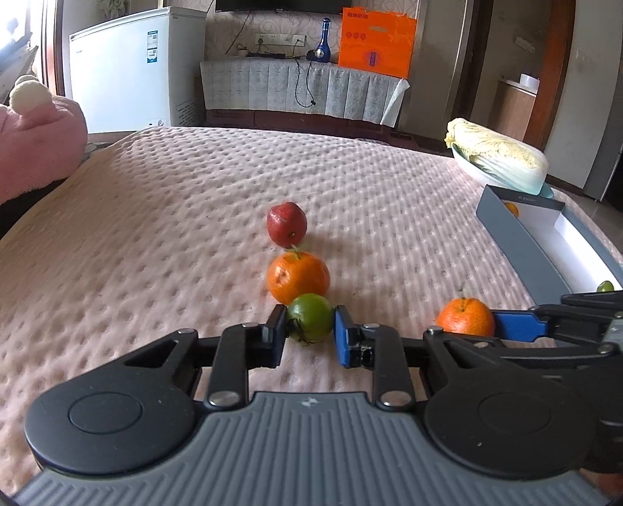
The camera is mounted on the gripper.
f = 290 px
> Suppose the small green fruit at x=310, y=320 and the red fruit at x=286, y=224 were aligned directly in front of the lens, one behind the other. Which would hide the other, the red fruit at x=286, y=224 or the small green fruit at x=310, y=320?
the small green fruit
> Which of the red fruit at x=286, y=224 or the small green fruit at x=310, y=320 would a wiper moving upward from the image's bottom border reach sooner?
the small green fruit
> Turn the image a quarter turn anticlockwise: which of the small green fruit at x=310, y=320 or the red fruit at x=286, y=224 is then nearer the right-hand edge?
the small green fruit
